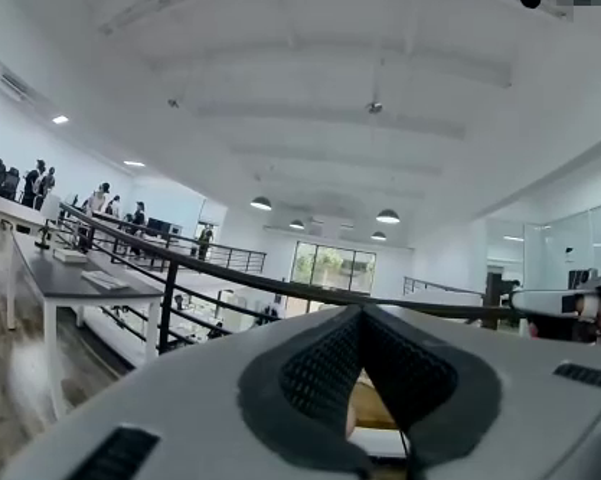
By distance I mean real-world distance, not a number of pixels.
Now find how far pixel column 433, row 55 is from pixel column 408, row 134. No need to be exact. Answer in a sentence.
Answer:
It comes to 172 cm.
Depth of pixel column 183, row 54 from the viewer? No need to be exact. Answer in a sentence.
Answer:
Its depth is about 264 cm.
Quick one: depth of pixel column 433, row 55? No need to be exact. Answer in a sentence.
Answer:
It's 166 cm away.
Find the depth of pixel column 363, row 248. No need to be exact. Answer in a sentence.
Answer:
That's 740 cm.
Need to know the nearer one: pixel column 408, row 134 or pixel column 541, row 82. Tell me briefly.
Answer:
Closer: pixel column 541, row 82
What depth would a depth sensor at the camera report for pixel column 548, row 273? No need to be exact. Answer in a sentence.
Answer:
The camera is 242 cm from pixel column 548, row 273.
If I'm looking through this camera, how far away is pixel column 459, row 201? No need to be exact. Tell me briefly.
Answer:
Roughly 321 cm from the viewpoint.
